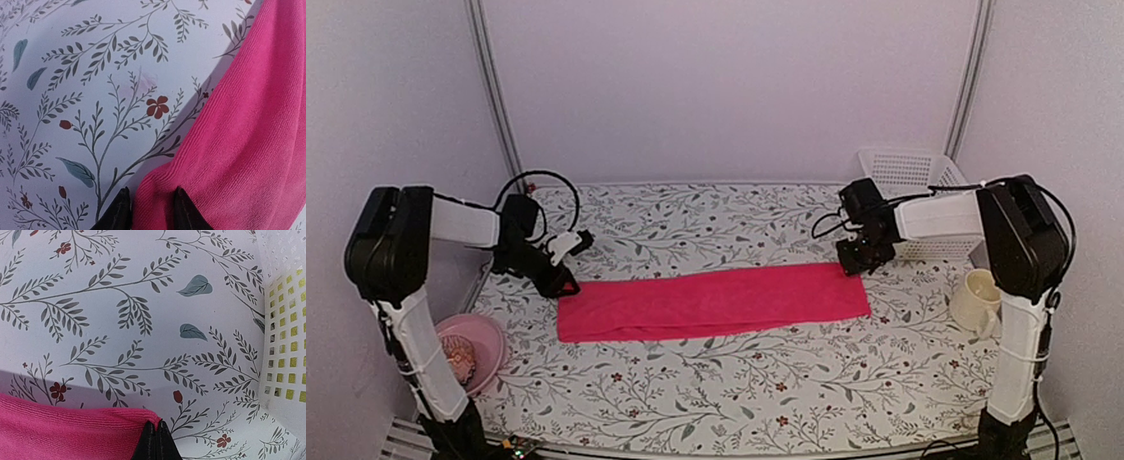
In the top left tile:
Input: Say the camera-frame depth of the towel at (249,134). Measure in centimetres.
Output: 9.1 cm
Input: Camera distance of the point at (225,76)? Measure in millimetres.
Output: 93 mm
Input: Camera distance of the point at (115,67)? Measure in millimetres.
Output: 103 mm
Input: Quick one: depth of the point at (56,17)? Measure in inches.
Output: 4.2 in
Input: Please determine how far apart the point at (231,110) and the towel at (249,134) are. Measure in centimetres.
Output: 2.0 cm
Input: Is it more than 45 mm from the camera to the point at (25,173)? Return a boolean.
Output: true
